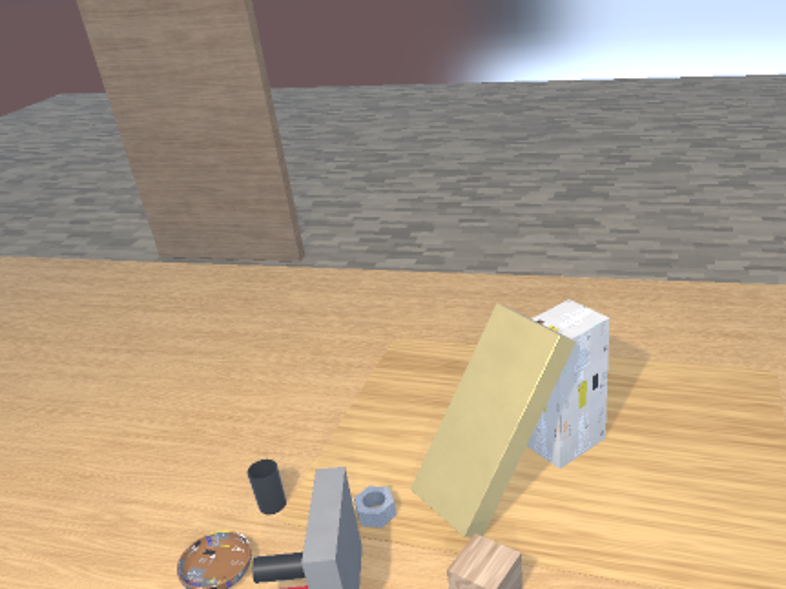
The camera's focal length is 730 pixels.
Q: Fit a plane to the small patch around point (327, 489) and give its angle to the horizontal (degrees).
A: 0 deg
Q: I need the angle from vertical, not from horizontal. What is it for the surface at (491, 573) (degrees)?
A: 89 deg
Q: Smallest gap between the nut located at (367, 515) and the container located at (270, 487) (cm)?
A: 8.1 cm
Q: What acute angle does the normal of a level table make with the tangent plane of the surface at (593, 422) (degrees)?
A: 0 deg
